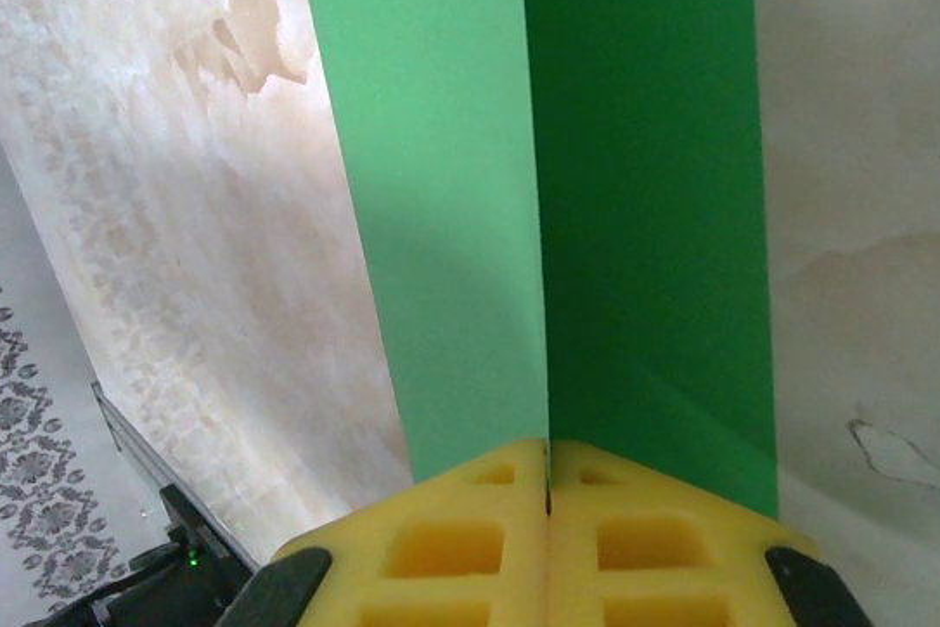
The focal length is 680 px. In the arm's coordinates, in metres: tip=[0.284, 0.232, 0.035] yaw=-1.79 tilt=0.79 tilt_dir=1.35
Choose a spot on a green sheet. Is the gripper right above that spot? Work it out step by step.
Green sheet: at (641, 172)
Spot straight below the gripper: (630, 408)
Error right in the image ≈ -0.003 m
Error up in the image ≈ 0.037 m
Image right, in the arm's axes = (cos(yaw), sin(yaw)) = (cos(-1.79), sin(-1.79)) = (-0.217, -0.976)
Image up, in the arm's axes = (-sin(yaw), cos(yaw)) = (0.976, -0.217)
Move = error right · image right + error up · image up = -0.003 · (-0.217, -0.976) + 0.037 · (0.976, -0.217) = (0.037, -0.005) m
Target = tip + move = (0.284, 0.232) + (0.037, -0.005) = (0.321, 0.227) m
Length of the move = √(0.037² + (-0.005)²) = 0.037 m
Lined up (within 0.02 m)? 0.037 ≥ 0.02, so no
